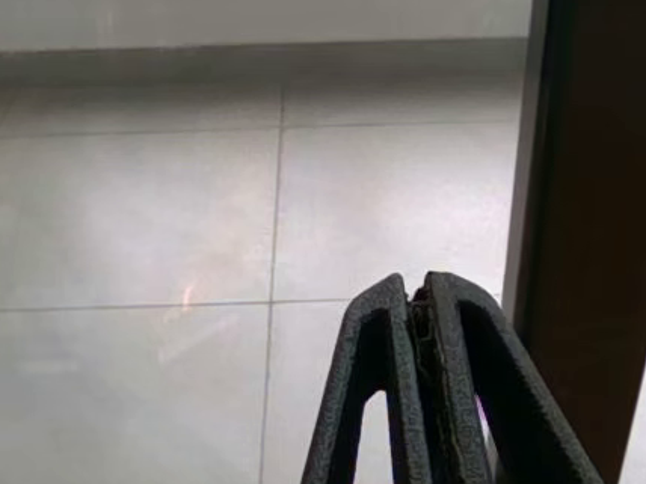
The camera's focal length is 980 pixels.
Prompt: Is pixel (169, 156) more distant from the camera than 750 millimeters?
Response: yes

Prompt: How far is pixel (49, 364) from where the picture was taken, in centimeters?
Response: 140.7

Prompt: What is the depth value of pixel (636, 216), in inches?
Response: 23.6

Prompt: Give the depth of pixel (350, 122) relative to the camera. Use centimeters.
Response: 182.2

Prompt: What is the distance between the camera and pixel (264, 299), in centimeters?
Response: 147.3

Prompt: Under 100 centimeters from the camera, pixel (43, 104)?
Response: no

